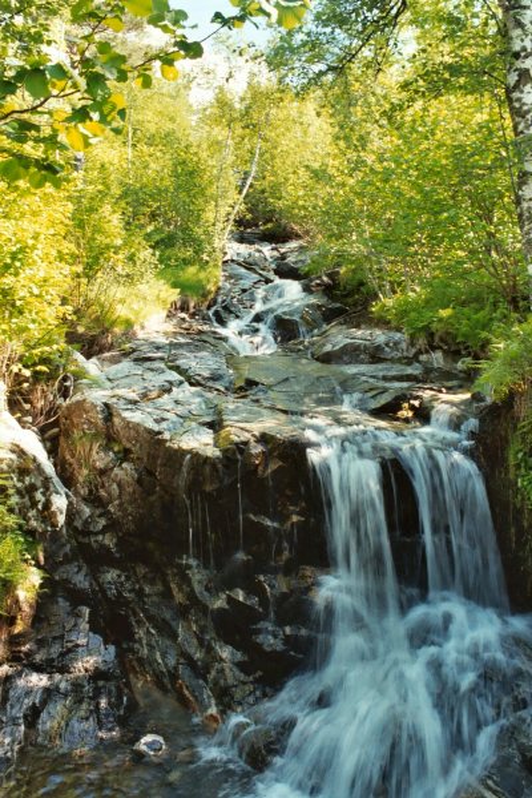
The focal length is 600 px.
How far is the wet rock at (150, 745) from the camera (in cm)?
667.6
